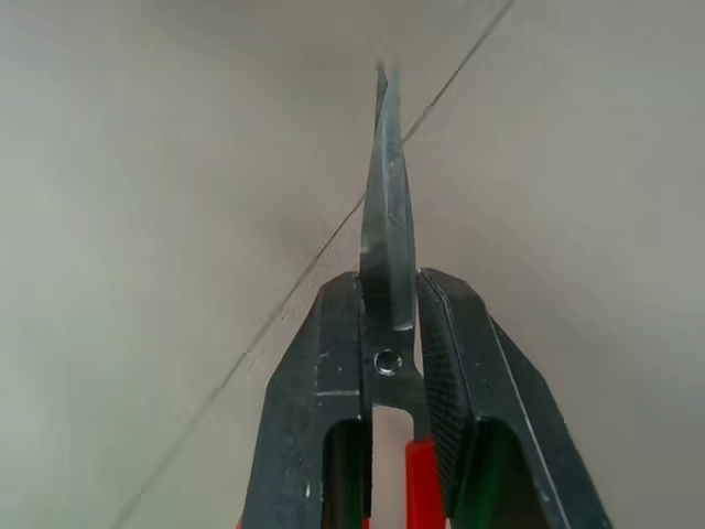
**Question:** depth of pixel (258, 449)
Tell me briefly.
**Answer:** The camera is separated from pixel (258, 449) by 5.8 cm.

**Question:** Depth ordering question: pixel (463, 481) in front of pixel (440, 123) relative to the camera? Write 1 for yes and 0 for no.
**Answer:** 1

**Question:** distance camera pixel (434, 477)
Use a full sentence.
**Answer:** From the viewpoint of this photo, pixel (434, 477) is 7.9 cm away.

